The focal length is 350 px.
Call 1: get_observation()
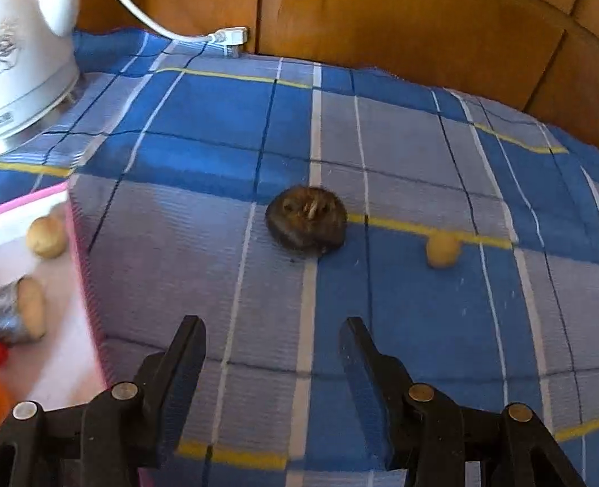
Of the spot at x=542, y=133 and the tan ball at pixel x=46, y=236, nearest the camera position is the tan ball at pixel x=46, y=236.
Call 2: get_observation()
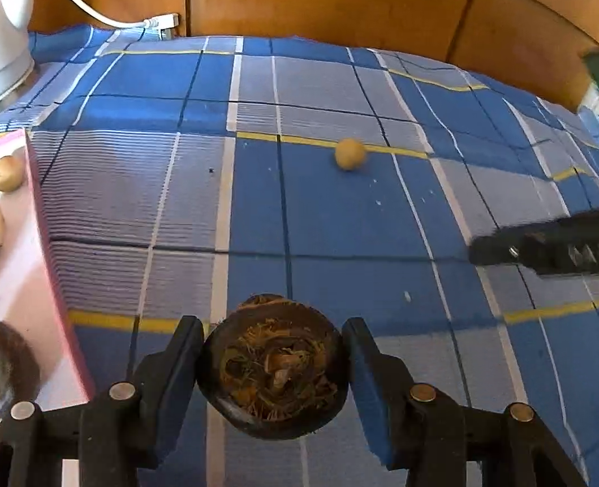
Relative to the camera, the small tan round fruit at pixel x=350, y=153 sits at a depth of 0.245 m.
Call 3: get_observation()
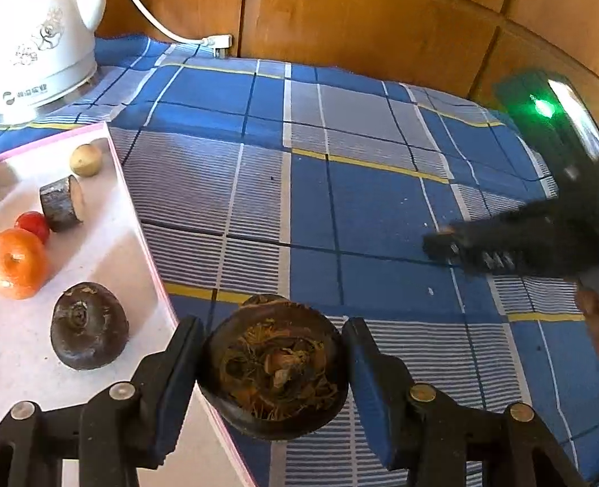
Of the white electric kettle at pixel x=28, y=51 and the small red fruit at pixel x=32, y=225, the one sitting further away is the white electric kettle.
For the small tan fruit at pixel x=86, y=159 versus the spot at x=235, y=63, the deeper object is the spot at x=235, y=63.
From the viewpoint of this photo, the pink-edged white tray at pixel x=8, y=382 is 0.129 m away.
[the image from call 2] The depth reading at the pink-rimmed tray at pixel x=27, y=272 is 0.151 m.
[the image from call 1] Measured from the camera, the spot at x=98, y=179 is 0.212 m away.
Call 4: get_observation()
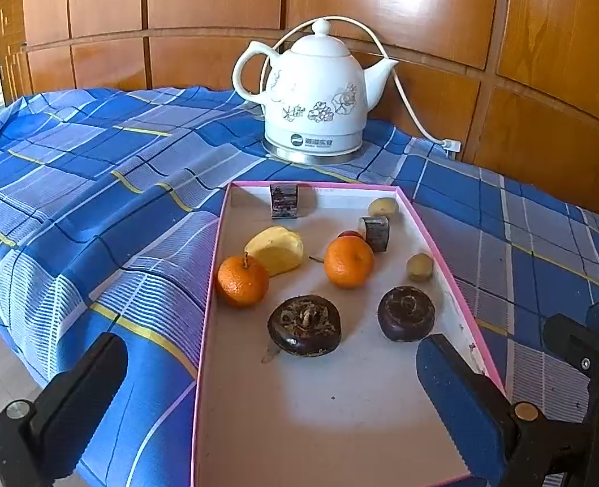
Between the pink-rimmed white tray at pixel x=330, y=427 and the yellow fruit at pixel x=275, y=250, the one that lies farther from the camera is the yellow fruit.
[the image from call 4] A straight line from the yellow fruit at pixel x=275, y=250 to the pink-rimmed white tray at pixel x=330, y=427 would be 0.150 m long.
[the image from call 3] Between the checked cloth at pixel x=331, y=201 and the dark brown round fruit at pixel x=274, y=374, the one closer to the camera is the dark brown round fruit.
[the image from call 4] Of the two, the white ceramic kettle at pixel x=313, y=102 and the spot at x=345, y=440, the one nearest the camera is the spot at x=345, y=440.
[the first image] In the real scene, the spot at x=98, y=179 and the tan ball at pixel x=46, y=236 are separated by 0.066 m, point to point.
